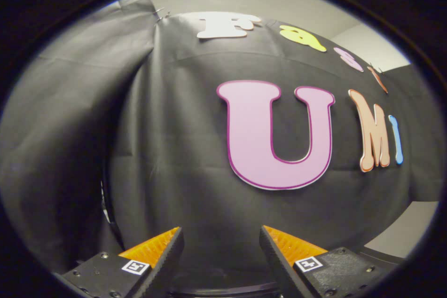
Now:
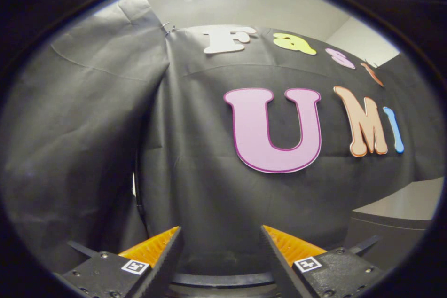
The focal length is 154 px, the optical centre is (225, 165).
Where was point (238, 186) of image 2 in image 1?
[235, 194]
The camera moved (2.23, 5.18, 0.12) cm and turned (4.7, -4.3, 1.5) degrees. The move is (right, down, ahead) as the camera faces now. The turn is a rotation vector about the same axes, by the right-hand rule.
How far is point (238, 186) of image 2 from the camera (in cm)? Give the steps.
In image 1: (235, 194)
Lens distortion: too large to triangulate
Depth by eye: about 33.4 cm
